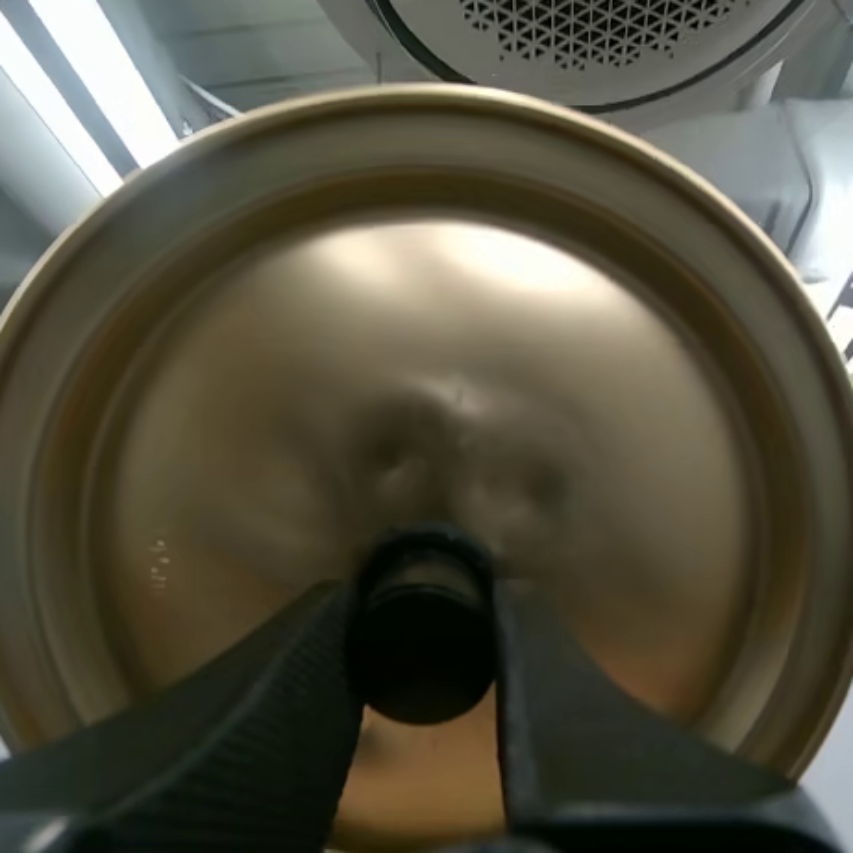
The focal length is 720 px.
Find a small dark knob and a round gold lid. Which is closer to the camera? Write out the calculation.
Small dark knob: at (424, 639), depth ≈ 11.5 cm
Round gold lid: at (232, 411), depth ≈ 14.3 cm
Compare the depths: 11.5 < 14.3
Closer to the camera: small dark knob
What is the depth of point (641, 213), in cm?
13.5
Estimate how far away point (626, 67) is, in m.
1.416
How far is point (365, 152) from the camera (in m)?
0.132
